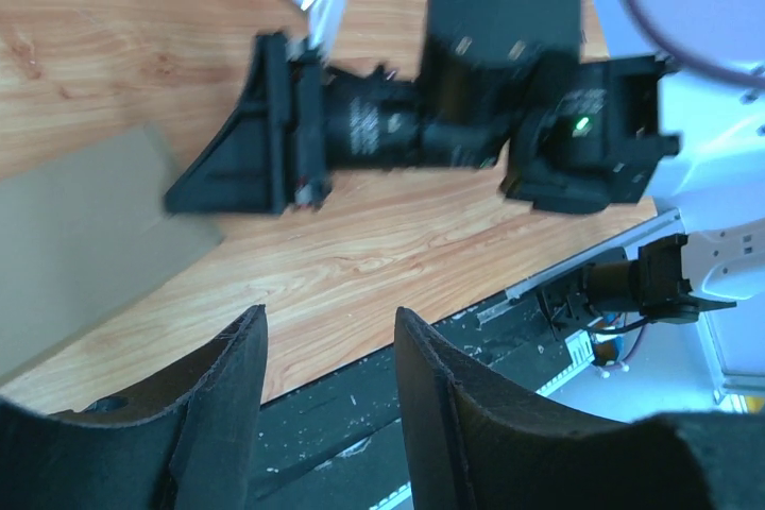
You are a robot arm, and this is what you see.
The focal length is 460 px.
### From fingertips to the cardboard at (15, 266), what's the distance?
0.237 m

